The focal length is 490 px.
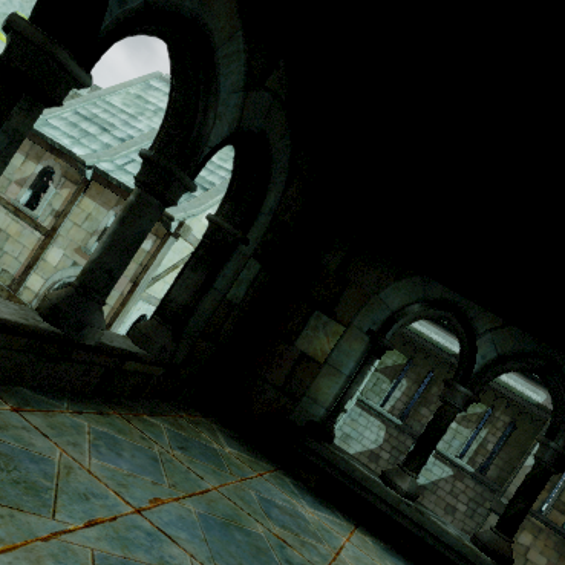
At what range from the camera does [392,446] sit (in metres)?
18.6

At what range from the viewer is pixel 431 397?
18.9 m

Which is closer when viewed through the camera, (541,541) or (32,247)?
(541,541)

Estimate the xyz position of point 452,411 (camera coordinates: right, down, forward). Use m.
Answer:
(1.58, 1.19, 4.26)

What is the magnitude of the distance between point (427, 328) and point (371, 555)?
671 inches

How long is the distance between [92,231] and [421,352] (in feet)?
44.7

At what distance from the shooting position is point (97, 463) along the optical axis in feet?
8.20

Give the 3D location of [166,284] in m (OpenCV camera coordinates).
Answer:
(-4.42, 0.24, 19.94)

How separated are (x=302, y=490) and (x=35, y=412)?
2.33 meters

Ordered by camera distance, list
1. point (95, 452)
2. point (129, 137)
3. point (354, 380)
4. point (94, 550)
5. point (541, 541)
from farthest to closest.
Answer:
point (129, 137) → point (541, 541) → point (354, 380) → point (95, 452) → point (94, 550)

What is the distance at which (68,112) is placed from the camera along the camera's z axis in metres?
22.9

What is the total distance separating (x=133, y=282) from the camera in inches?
732

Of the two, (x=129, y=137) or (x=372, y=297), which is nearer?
(x=372, y=297)

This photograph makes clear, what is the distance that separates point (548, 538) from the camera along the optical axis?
16.1 meters

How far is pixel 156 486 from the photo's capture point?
2613 mm

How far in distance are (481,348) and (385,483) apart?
1.51 meters

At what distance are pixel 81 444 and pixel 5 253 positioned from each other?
20.5m

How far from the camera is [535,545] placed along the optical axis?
16120 millimetres

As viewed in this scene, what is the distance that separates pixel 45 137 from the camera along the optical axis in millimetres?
21197

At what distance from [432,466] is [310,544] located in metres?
17.0

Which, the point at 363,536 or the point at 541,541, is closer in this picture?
the point at 363,536

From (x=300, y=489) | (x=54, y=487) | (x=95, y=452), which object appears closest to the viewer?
(x=54, y=487)

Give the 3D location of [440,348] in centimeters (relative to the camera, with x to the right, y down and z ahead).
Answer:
(643, 272, 1907)
